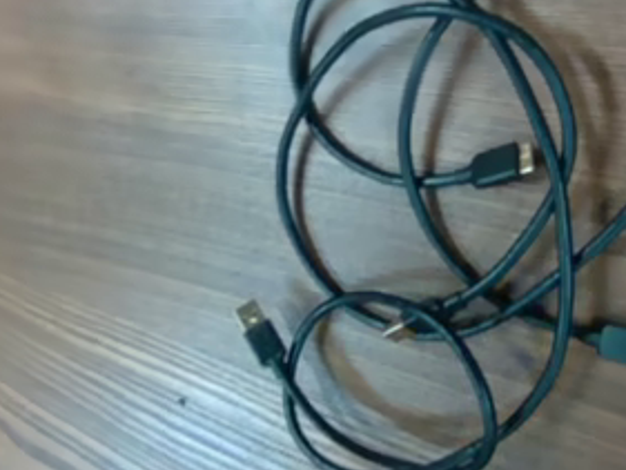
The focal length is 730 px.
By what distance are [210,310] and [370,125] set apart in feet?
0.458

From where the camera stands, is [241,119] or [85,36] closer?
[241,119]

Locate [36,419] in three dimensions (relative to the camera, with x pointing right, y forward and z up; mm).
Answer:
(-188, 489, -126)

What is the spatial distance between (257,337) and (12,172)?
0.218 metres

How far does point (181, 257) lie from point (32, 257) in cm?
12.7

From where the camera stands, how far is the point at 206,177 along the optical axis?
386 millimetres

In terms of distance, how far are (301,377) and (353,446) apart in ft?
0.140

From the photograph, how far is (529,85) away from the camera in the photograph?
0.917 ft

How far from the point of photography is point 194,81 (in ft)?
1.247

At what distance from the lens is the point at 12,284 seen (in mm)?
482

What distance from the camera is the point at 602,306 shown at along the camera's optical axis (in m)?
0.293

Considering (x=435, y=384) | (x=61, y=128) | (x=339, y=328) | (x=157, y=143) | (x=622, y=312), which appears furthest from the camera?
(x=61, y=128)

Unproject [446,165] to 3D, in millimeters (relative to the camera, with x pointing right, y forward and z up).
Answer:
(58, 318, 30)

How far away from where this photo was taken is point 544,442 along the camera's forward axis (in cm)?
31.3

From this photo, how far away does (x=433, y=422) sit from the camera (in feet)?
1.112

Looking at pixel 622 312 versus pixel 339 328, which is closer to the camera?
pixel 622 312

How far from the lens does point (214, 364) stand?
0.401m

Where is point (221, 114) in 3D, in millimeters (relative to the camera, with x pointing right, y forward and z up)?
(-48, 375, 62)

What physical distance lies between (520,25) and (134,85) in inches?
8.39

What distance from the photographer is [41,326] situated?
0.474 metres

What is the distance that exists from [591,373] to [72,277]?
12.08 inches

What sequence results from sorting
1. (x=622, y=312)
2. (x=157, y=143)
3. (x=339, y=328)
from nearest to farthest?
(x=622, y=312)
(x=339, y=328)
(x=157, y=143)

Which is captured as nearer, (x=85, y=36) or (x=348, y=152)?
(x=348, y=152)
